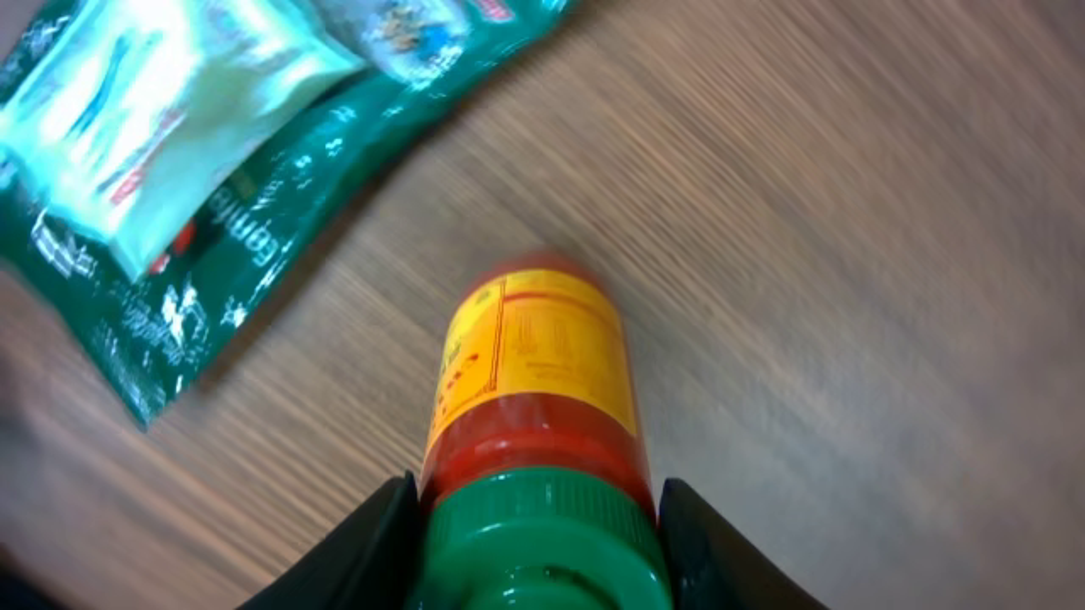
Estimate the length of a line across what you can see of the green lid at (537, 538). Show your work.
Real size ≈ 3.3 cm
Opposite edges: (426, 538), (655, 538)
Apparent size = 655 - 426 = 229 px
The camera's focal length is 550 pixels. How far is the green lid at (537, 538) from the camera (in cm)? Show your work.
Distance from the camera = focal length × real size / apparent size = 550 × 3.3 / 229 = 7.9 cm
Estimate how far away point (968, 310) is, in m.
0.22
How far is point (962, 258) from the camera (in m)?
0.21
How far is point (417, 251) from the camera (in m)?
0.23
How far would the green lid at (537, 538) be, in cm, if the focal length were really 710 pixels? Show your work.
Distance from the camera = focal length × real size / apparent size = 710 × 3.3 / 229 = 10.2 cm
